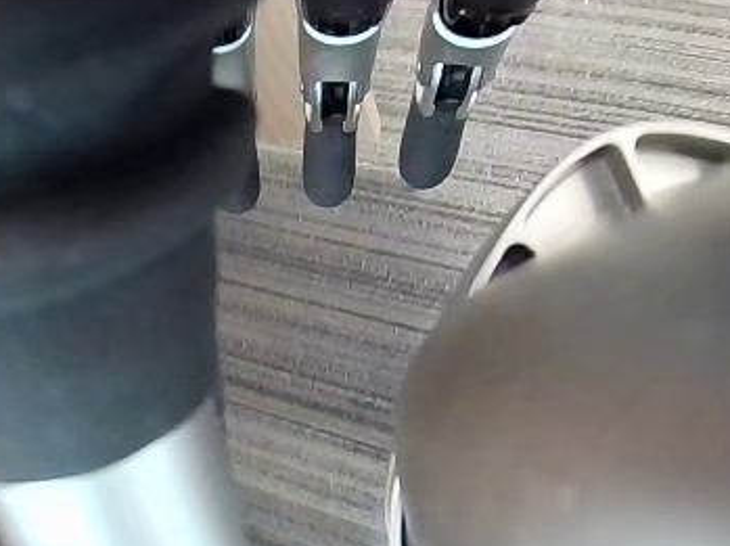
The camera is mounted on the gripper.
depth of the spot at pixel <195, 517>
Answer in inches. 2.3 in.
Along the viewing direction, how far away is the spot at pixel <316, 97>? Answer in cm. 18.2 cm.
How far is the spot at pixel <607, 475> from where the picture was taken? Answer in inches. 2.2 in.
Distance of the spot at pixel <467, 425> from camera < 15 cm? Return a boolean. True
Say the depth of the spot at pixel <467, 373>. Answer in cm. 7.2 cm.
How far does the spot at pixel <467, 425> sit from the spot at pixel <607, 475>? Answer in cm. 1.6 cm.
